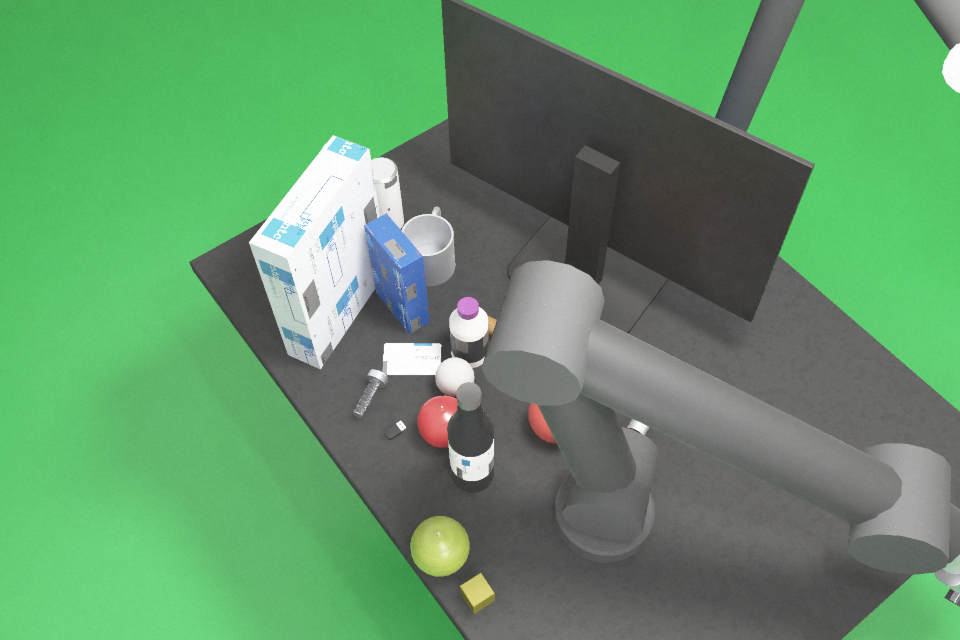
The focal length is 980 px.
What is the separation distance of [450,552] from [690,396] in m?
0.417

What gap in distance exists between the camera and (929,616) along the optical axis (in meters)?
1.949

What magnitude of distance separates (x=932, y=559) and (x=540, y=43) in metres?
0.752

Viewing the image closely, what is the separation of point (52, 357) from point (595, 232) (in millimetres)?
1487

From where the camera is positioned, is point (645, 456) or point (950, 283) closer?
point (645, 456)

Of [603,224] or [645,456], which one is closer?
[645,456]

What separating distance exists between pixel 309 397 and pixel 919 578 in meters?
1.330

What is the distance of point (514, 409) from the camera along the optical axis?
4.676 feet

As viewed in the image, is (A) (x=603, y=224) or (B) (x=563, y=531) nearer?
(B) (x=563, y=531)

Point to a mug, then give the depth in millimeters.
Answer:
(431, 241), 1576 millimeters

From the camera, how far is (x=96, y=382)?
2268 mm

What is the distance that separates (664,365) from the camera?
99.0cm

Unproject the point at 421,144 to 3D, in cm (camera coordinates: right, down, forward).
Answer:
(-10.2, -30.5, 170.9)

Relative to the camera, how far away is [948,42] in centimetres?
103.1

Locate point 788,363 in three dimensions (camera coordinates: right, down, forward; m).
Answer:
(0.458, 0.065, 1.460)

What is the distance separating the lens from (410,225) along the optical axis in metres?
1.523

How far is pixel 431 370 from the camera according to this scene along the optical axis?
1.462 metres

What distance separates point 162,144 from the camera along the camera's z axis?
2669 mm

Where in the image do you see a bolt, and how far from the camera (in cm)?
[370,391], 142.0 cm
